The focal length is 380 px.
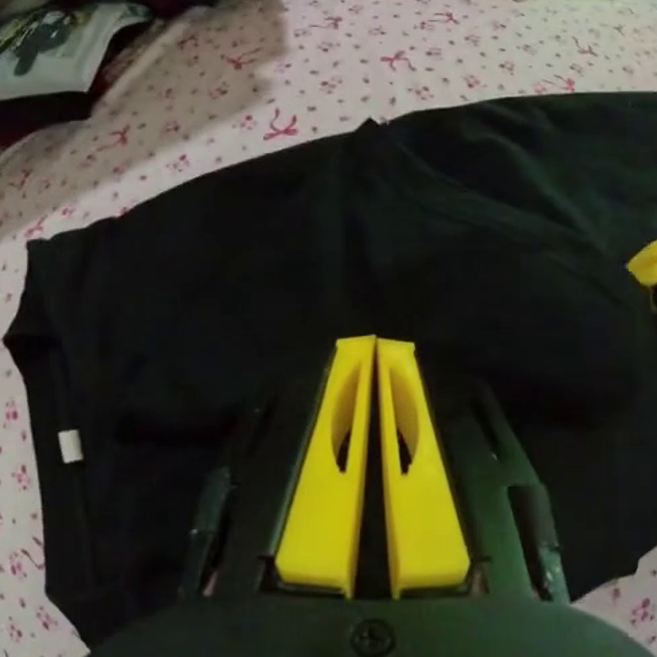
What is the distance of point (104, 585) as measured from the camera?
6.82 inches

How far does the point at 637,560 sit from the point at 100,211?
1.439ft

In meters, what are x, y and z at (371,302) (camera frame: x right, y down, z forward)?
(0.024, -0.015, 0.211)

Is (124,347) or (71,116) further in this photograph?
(71,116)

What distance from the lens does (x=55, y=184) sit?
0.949 feet

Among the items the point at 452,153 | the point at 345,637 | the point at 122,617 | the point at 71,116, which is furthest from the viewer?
the point at 71,116

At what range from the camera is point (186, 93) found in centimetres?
30.3

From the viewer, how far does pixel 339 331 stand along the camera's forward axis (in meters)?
0.208

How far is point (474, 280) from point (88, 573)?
29.5 centimetres

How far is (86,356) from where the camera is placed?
8.69 inches

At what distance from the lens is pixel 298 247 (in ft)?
0.751

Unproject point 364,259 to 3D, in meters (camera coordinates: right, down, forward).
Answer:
(0.021, -0.041, 0.221)

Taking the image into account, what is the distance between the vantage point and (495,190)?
0.736ft

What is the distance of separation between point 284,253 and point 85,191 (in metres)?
0.202

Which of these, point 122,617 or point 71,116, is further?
point 71,116

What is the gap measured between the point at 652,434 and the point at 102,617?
1.130 ft

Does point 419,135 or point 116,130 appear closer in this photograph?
point 419,135

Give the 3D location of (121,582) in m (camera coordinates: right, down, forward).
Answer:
(-0.127, 0.145, 0.174)

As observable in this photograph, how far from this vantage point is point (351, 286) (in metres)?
0.216

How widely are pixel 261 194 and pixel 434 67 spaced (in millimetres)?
198

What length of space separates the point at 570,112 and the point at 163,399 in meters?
0.367

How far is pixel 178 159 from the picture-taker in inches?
10.77

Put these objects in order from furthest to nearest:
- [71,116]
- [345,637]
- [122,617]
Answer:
[71,116] > [122,617] > [345,637]
